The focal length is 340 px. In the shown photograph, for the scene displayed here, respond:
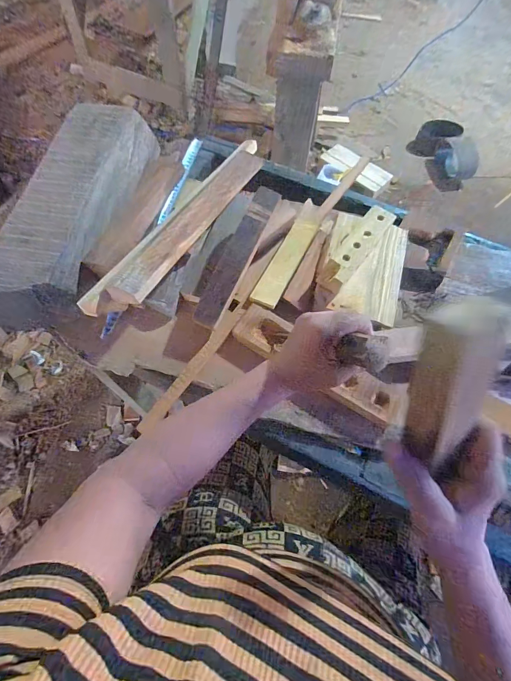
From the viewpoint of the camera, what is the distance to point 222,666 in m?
0.180

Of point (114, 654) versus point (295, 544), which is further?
point (295, 544)

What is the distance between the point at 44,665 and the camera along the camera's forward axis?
14.6cm

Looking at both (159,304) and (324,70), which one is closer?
(159,304)

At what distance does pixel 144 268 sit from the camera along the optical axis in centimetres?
45.8

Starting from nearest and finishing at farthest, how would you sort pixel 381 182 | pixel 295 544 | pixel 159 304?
pixel 295 544 → pixel 159 304 → pixel 381 182

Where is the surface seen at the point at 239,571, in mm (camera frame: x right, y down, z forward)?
(-11, 163, 241)

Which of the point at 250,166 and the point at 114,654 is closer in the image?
the point at 114,654

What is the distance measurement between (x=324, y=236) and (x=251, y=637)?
0.551 meters

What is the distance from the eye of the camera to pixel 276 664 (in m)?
0.193

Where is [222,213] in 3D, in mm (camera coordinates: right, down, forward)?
(-58, -222, 596)

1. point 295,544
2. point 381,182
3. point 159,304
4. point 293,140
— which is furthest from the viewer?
point 381,182

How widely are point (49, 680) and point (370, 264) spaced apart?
0.560m

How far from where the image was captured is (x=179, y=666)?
6.82 inches

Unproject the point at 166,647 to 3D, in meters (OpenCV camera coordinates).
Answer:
(-0.047, 0.161, 0.179)

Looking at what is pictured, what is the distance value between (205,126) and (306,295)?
157.3cm

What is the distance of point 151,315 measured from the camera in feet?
1.766

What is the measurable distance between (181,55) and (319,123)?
84.3 centimetres

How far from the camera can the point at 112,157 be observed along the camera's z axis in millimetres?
606

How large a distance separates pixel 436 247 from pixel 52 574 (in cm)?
67.9

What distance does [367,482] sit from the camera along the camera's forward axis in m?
0.438

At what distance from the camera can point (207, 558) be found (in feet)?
0.815

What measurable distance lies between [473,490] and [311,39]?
1.410 meters
